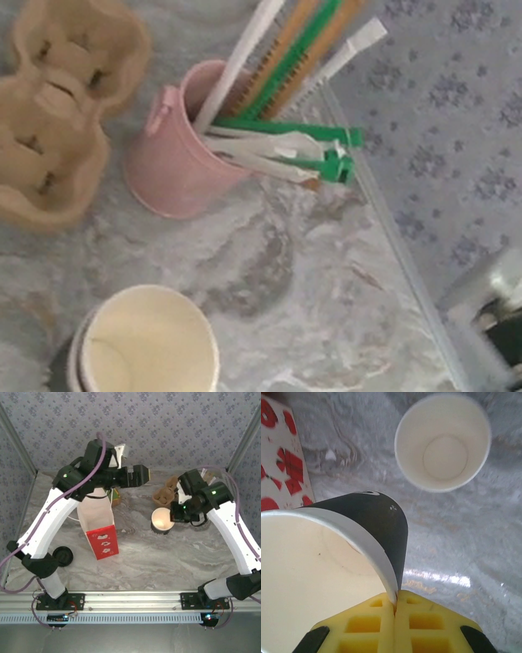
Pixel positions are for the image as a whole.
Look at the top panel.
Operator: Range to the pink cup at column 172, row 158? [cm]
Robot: 51.4
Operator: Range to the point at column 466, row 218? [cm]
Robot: 75.6
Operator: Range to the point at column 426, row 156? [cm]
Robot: 77.7
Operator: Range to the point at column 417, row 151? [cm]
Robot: 78.3
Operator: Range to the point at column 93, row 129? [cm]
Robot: 50.6
